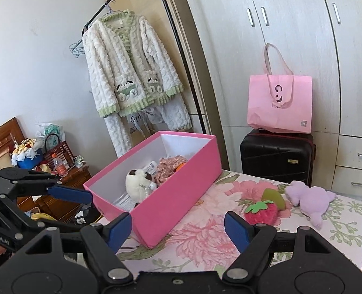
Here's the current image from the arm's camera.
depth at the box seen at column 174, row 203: 39 centimetres.
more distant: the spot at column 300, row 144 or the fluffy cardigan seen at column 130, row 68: The fluffy cardigan seen at column 130, row 68.
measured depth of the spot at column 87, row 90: 152 centimetres.
